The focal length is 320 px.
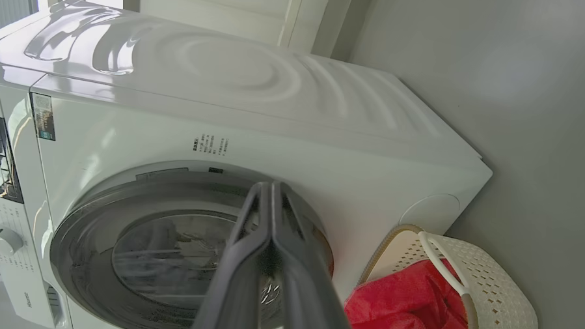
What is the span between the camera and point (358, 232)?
0.583 metres

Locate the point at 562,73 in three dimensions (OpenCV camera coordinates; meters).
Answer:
(0.384, -0.129, 0.477)

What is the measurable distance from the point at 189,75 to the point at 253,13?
0.812m

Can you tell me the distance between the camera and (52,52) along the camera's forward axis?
0.429 meters

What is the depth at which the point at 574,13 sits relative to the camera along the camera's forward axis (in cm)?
46.3

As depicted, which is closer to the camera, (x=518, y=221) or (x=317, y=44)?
(x=518, y=221)

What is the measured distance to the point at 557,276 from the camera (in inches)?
18.15

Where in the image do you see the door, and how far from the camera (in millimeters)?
(92,230), 447 millimeters

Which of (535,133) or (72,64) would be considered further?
(535,133)

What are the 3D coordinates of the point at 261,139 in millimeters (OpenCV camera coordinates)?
(-43, -35, 435)

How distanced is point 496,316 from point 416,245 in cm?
18.0

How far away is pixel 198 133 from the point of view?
416mm

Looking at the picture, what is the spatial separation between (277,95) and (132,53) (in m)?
0.255

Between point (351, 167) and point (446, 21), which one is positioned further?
point (446, 21)

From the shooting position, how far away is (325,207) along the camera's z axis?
0.533 meters

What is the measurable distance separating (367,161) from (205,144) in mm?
235

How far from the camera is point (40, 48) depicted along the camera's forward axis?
0.428 meters

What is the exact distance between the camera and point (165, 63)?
0.505 metres
